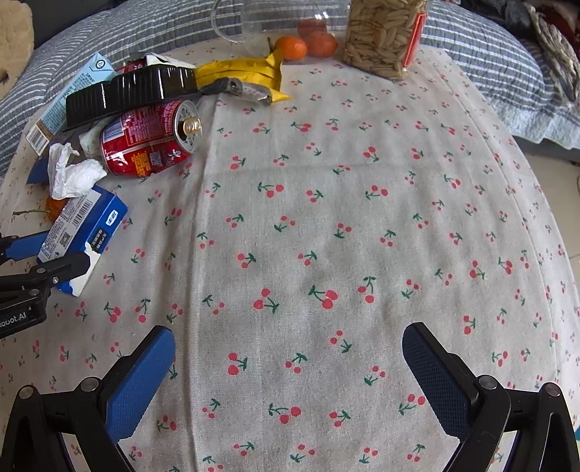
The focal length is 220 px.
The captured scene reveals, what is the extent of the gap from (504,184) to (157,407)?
356mm

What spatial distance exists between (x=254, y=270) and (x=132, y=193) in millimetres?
135

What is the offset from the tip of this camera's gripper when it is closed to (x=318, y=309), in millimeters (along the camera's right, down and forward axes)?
(16, 3, 30)

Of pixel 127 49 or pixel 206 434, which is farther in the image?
pixel 127 49

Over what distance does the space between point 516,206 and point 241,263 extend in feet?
0.87

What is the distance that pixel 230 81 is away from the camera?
0.23 metres

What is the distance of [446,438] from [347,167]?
0.707ft

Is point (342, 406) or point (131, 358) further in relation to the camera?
point (342, 406)

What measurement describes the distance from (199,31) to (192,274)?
37.4 cm

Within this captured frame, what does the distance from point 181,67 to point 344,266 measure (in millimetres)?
218

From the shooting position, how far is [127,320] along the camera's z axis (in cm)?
15.9

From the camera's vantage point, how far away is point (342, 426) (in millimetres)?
129

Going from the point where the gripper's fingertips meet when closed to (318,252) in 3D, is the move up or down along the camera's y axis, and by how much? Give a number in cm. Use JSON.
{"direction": "up", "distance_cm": 3.1}

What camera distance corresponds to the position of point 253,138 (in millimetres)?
215

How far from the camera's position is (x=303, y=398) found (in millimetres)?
137

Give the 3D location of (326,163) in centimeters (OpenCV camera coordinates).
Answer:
(2.9, -6.4, 20.5)

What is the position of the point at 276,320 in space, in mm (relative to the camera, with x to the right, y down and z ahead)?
(-8, 46, 157)

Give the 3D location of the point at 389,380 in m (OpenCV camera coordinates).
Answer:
(0.060, 0.083, 0.141)

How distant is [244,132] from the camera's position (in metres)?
0.22

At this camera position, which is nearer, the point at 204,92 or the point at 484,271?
the point at 484,271

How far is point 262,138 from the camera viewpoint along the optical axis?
0.21 m

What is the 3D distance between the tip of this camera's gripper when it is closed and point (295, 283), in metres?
0.04

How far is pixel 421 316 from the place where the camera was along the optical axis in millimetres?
157

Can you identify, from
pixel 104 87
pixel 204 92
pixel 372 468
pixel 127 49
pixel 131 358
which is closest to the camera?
pixel 131 358

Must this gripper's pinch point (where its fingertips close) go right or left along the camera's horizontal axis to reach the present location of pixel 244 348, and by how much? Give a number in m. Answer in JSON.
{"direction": "left", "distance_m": 0.028}

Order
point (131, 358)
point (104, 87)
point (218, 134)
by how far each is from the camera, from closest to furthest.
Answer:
point (131, 358) → point (104, 87) → point (218, 134)

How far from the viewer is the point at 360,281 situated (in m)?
0.17
